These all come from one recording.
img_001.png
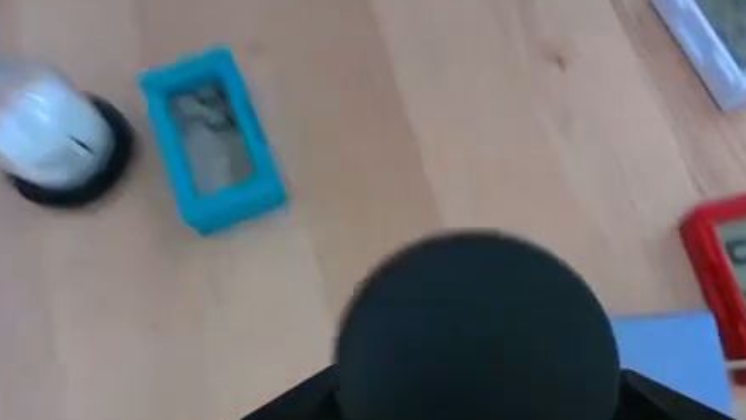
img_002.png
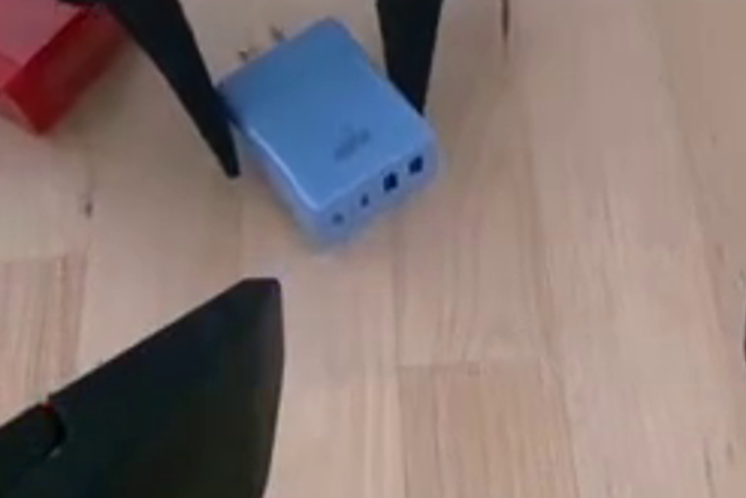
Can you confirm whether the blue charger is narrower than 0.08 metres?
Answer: yes
